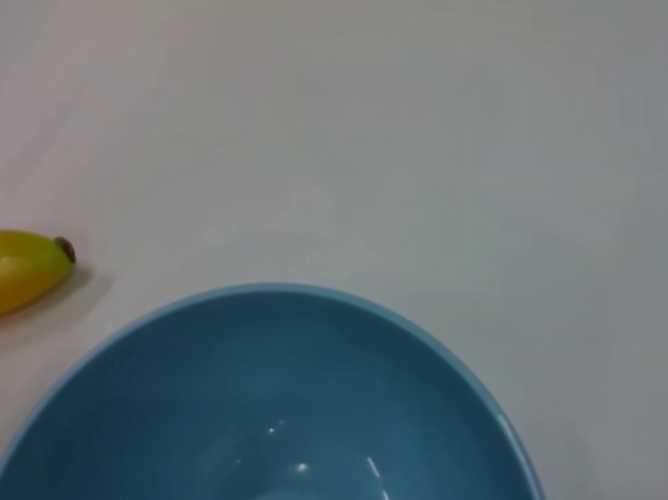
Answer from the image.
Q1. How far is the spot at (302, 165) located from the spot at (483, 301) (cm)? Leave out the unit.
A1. 10.4

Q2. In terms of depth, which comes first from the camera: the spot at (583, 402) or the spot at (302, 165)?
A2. spot at (583, 402)

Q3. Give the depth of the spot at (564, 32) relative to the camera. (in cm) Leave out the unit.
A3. 31.3

